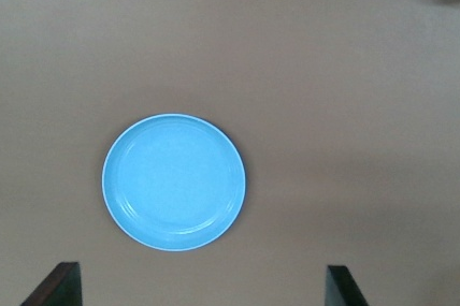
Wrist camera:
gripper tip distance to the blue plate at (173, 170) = 439mm.
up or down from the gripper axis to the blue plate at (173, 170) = Down.
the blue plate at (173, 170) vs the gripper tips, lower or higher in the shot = Higher.
